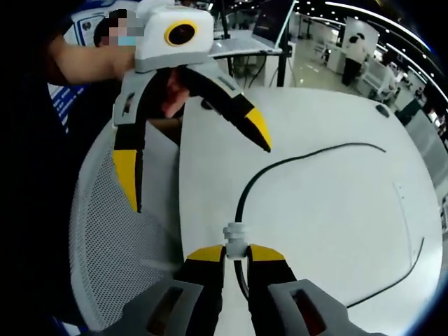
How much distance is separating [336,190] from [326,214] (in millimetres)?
61

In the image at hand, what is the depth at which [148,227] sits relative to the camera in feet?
0.728

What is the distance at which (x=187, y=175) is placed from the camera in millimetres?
291

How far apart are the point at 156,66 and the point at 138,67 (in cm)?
1.8

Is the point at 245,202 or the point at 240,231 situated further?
the point at 245,202

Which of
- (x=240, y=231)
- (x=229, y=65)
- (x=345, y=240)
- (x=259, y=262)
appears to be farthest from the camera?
(x=229, y=65)

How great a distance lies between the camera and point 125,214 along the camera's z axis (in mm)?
192

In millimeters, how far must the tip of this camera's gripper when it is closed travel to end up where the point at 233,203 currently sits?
131

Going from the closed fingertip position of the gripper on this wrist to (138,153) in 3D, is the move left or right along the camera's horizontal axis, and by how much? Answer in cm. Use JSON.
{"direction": "left", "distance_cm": 7.7}

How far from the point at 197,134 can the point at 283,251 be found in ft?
1.022

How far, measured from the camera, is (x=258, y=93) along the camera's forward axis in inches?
17.00

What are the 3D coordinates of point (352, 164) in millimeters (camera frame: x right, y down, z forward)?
(307, -25, 277)

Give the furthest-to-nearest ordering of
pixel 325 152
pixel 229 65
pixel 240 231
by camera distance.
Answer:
1. pixel 229 65
2. pixel 325 152
3. pixel 240 231

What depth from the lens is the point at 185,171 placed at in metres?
0.296

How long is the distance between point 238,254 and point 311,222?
183 millimetres

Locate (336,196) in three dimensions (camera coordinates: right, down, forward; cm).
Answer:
(21.5, 4.6, 24.4)

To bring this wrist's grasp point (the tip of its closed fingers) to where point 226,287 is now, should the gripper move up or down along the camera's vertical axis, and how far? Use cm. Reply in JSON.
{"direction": "down", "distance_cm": 11.8}

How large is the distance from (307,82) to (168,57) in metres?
2.831

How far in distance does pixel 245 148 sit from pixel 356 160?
299mm

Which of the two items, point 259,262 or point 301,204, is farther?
point 301,204

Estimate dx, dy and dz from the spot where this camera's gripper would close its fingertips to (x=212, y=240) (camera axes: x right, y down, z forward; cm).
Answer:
(-3.4, 4.8, 10.0)

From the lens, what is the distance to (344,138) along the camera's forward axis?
31.9 centimetres

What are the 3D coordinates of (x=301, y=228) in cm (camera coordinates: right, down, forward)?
(12.3, 9.4, 22.3)

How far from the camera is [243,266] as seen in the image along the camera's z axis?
0.200m

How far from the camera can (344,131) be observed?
333 millimetres

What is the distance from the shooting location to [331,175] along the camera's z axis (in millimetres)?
268

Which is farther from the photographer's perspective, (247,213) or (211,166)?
(211,166)
